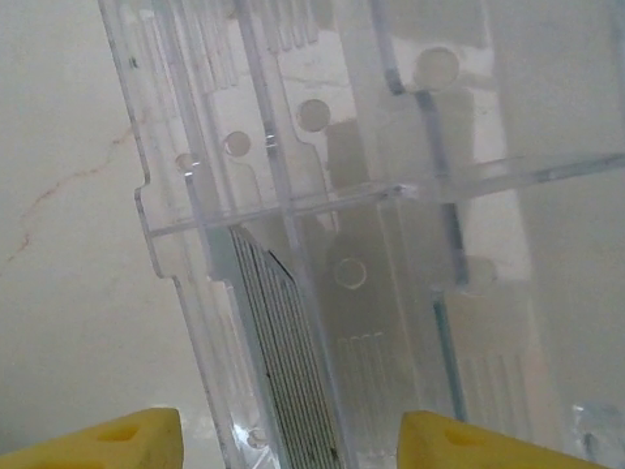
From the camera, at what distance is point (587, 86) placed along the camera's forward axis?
0.508 feet

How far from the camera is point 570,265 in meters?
0.163

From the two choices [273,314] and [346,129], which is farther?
[346,129]

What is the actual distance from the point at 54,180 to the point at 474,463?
161 millimetres

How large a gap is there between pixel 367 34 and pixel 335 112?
0.025 metres

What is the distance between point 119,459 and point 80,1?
0.152 m

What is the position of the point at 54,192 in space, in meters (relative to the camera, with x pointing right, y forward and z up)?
(-0.091, 0.176, 0.015)

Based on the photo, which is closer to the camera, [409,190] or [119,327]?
[409,190]

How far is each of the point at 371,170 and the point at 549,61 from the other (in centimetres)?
6.0

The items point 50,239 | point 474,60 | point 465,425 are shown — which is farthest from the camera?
point 50,239

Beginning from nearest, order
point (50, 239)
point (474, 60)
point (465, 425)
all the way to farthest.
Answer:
point (465, 425), point (474, 60), point (50, 239)

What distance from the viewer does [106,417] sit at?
18.8 centimetres

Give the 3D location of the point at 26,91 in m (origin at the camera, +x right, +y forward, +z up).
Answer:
(-0.098, 0.171, 0.049)

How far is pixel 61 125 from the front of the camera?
0.171 metres

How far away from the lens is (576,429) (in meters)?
0.165

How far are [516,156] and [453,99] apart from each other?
26mm

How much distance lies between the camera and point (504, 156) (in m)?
0.161

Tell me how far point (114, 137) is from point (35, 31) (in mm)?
44

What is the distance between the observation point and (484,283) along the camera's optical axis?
165 mm

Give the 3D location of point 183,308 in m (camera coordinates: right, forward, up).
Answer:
(-0.043, 0.167, -0.024)

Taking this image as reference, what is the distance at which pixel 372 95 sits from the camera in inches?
6.27

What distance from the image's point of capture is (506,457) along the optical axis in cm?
7.3
